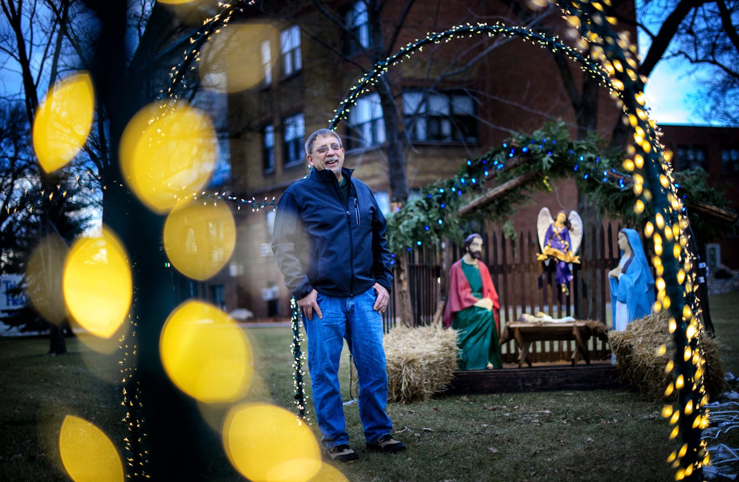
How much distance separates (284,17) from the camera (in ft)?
43.7

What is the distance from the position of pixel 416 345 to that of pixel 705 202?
4106 millimetres

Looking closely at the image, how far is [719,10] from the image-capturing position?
49.8 feet

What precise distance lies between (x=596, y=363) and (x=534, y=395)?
1.46 m

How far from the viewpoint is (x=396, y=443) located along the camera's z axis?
4480mm

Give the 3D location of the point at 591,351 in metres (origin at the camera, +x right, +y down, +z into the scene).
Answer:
(3.12, 1.55, 8.63)

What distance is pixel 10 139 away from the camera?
34.4 ft

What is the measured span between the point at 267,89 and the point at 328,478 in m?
21.9

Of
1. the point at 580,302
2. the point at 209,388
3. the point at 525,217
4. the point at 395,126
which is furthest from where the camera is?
the point at 525,217

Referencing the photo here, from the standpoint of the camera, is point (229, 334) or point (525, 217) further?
point (525, 217)

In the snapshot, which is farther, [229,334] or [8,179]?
[229,334]

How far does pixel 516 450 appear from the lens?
14.7 feet

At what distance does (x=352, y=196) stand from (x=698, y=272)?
4.78 metres

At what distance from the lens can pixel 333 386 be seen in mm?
4336

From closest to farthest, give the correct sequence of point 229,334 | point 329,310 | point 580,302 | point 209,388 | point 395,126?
1. point 329,310
2. point 209,388
3. point 580,302
4. point 395,126
5. point 229,334

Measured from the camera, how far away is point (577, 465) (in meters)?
4.06

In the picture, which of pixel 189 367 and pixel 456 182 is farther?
pixel 189 367

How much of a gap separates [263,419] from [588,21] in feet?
14.6

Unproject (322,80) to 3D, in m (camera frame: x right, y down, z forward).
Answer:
(-1.68, -5.67, 21.70)

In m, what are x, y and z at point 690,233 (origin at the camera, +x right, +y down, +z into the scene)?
(3.11, -0.07, 5.96)

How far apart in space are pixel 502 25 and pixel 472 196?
3987 millimetres

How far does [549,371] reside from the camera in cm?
713

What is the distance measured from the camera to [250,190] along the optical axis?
86.3ft
